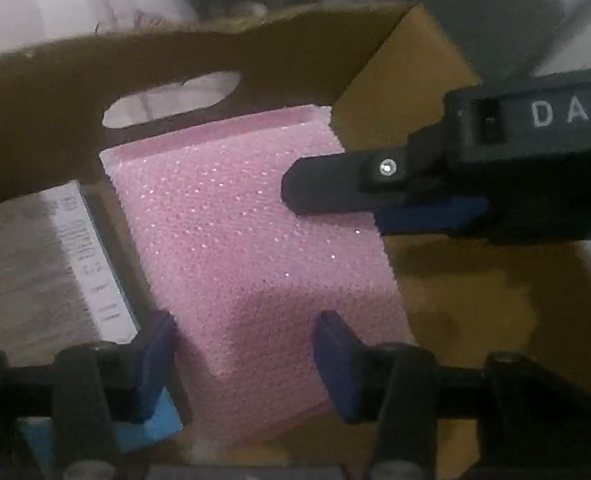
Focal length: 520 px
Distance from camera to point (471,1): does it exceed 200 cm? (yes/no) no
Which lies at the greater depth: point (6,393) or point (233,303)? point (233,303)
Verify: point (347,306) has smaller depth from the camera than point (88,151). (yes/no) yes
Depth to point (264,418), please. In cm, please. 15.1 cm
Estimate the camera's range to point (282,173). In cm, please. 16.2 cm
